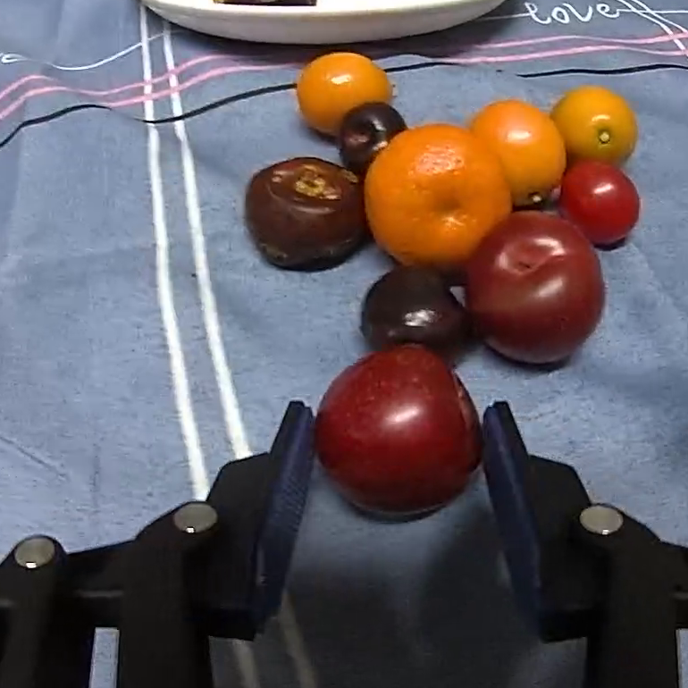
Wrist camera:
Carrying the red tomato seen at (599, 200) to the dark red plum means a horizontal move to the left in the frame.
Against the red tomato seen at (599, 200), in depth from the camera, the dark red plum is closer.
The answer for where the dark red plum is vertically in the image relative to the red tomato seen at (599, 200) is down.
